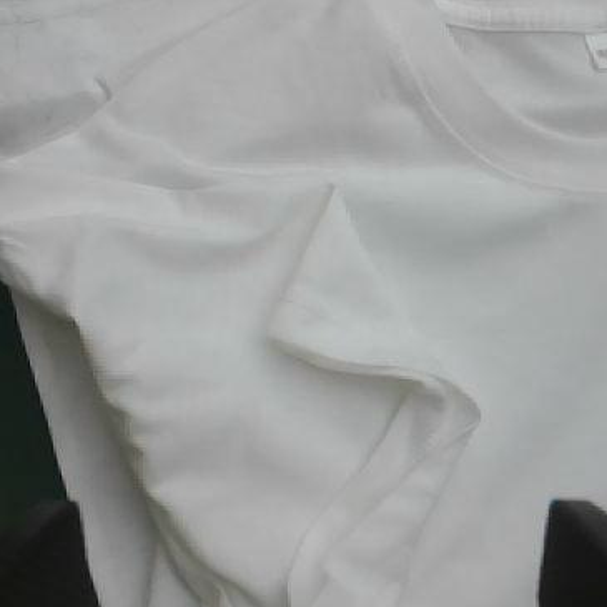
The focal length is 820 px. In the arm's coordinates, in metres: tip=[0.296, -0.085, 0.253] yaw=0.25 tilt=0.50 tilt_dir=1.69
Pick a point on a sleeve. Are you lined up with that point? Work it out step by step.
Sleeve: at (295, 428)
Going straight down, the gripper lands at: (285, 494)
Error right in the picture: about 0.004 m
Error up in the picture: about 0.023 m
Picture right, in the arm's axes = (cos(yaw), sin(yaw)) = (cos(0.25), sin(0.25)) = (0.969, 0.247)
Picture up, in the arm's axes = (-sin(yaw), cos(yaw)) = (-0.247, 0.969)
Move = error right * picture right + error up * picture up = 0.004 * (0.969, 0.247) + 0.023 * (-0.247, 0.969) = (-0.002, 0.023) m
Target = tip + move = (0.296, -0.085) + (-0.002, 0.023) = (0.294, -0.062) m
Length of the move = sqrt((-0.002)^2 + 0.023^2) = 0.023 m
Lined up (within 0.02 m)? 0.023 >= 0.02, so no
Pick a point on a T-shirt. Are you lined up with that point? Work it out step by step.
T-shirt: at (413, 266)
Going straight down, the gripper lands at: (285, 494)
Error right in the picture: about 0.050 m
Error up in the picture: about 0.083 m
Picture right, in the arm's axes = (cos(yaw), sin(yaw)) = (cos(0.25), sin(0.25)) = (0.969, 0.247)
Picture up, in the arm's axes = (-sin(yaw), cos(yaw)) = (-0.247, 0.969)
Move = error right * picture right + error up * picture up = 0.050 * (0.969, 0.247) + 0.083 * (-0.247, 0.969) = (0.028, 0.093) m
Target = tip + move = (0.296, -0.085) + (0.028, 0.093) = (0.324, 0.008) m
Length of the move = sqrt(0.028^2 + 0.093^2) = 0.097 m
Lined up (within 0.02 m)? 0.097 >= 0.02, so no
